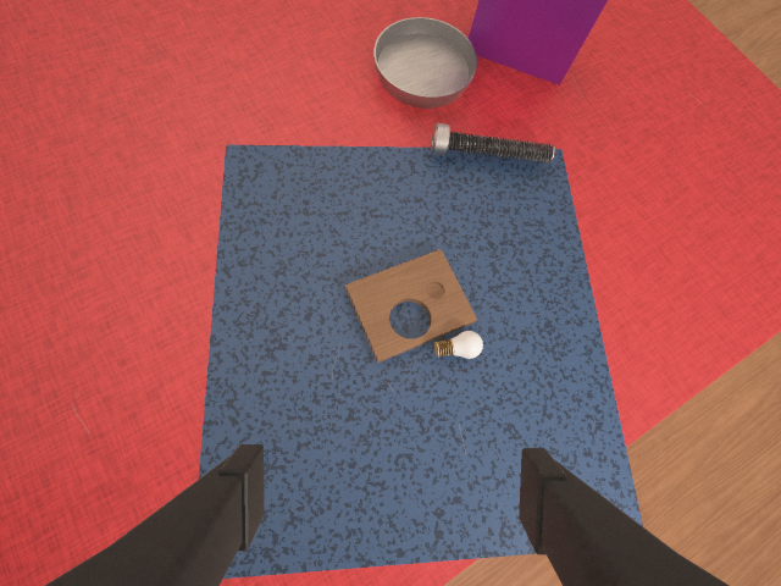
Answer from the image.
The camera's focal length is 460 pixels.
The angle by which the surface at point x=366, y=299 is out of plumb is 90 degrees.
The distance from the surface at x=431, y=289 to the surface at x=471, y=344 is 6.5 cm.
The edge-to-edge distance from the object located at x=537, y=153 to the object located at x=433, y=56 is 3.3 cm.
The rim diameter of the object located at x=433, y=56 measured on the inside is 10.9 cm.
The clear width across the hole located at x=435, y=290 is 1.7 cm.
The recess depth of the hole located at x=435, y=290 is 0.4 cm.
